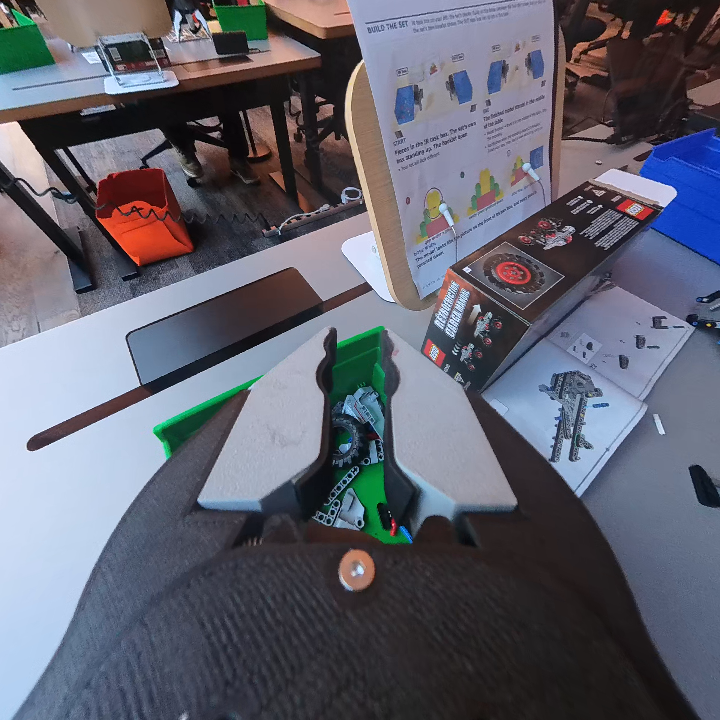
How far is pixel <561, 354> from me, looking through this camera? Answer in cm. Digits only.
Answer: 37.2
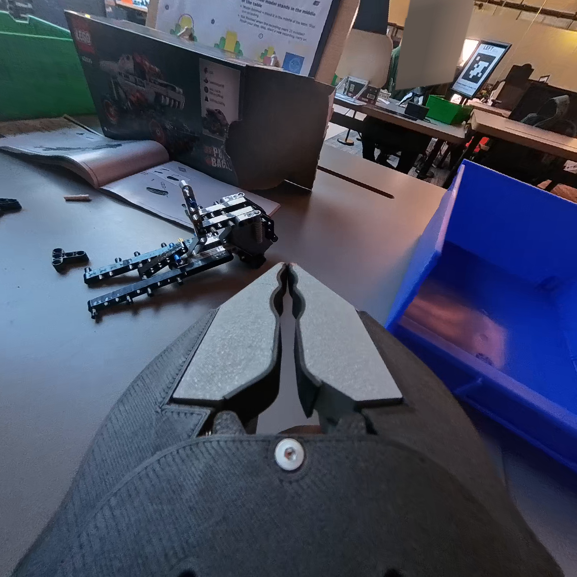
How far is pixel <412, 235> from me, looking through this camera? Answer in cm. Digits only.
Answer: 37.2
